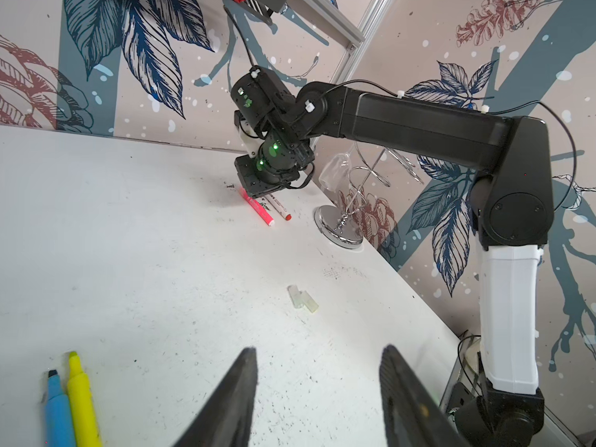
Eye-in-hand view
How deep is the blue pen at <58, 412> relative to the fingertips, in the gripper's pointing direction? I need it in cm.
Answer: The blue pen at <58, 412>: 6.4 cm.
Work out how far left or right the blue pen at <58, 412> is from the claw. I need it in cm.
Answer: 21.0 cm left, roughly.
gripper cam: up or down to line up with the blue pen at <58, 412>?
Answer: Nudge it down.
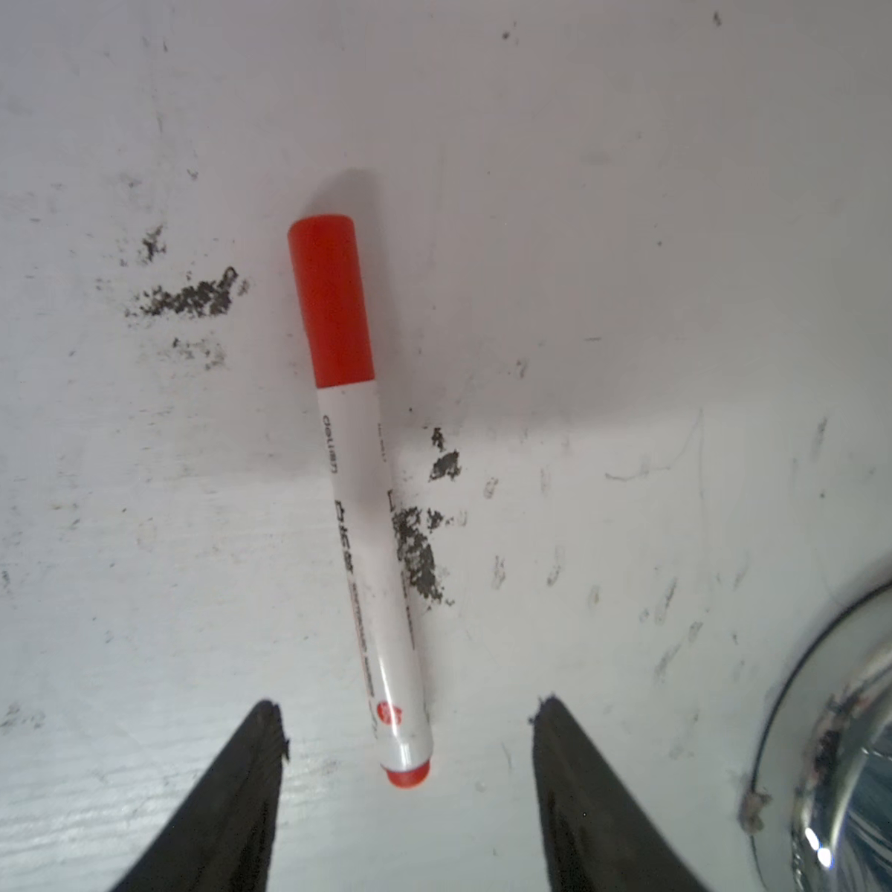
How deep is the red pen cap at <331, 300> relative to the fingertips, in the gripper's pointing direction? I need it in cm.
Answer: The red pen cap at <331, 300>: 6.2 cm.
Work out how far left or right the white pen at <370, 541> is from the claw. I need it in cm.
Answer: 0.9 cm left, roughly.
gripper cam: up or down to line up with the red pen cap at <331, 300>?
Answer: Nudge it up.
